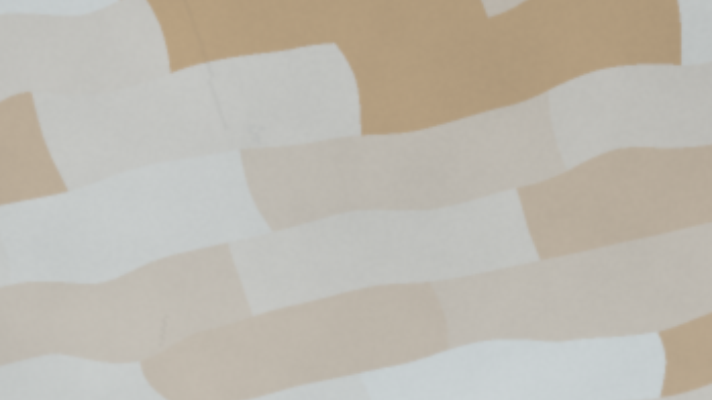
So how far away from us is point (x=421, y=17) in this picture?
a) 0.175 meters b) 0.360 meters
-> a
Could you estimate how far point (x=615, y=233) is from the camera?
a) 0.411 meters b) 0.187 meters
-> b
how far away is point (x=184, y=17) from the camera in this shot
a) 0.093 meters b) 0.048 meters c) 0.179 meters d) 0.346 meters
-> c
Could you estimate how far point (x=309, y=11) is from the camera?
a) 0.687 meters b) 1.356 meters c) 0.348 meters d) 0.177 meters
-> d
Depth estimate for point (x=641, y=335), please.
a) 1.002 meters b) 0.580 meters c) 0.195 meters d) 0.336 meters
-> c
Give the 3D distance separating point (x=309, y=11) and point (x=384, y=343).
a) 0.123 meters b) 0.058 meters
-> b
